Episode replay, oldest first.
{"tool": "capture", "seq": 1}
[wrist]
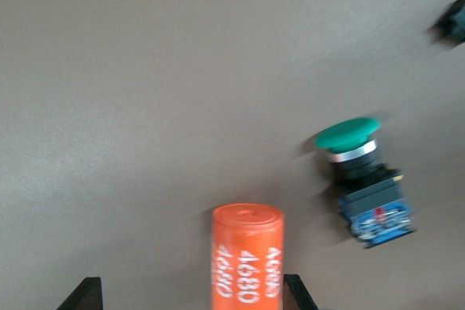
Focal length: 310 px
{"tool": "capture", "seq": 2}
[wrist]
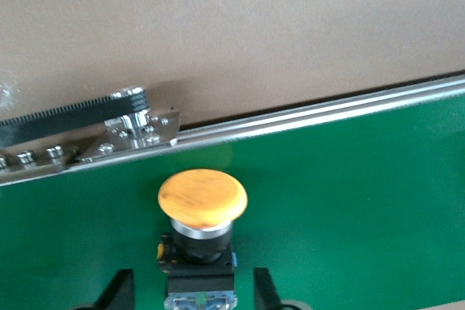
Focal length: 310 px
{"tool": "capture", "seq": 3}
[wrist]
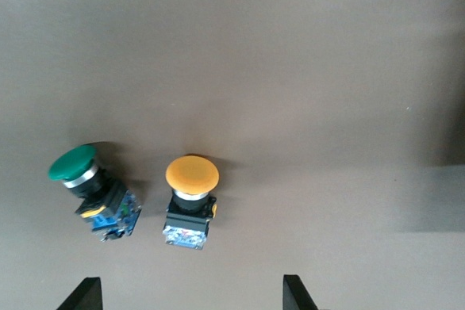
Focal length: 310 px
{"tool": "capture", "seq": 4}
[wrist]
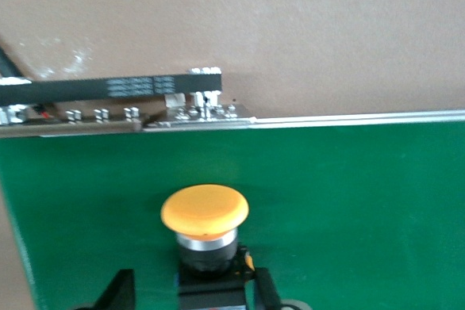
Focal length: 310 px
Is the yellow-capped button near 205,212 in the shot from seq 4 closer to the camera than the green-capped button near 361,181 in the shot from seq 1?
Yes
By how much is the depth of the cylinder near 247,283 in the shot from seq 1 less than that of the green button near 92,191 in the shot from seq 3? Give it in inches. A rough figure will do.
2
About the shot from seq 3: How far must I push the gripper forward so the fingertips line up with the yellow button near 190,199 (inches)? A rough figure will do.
3
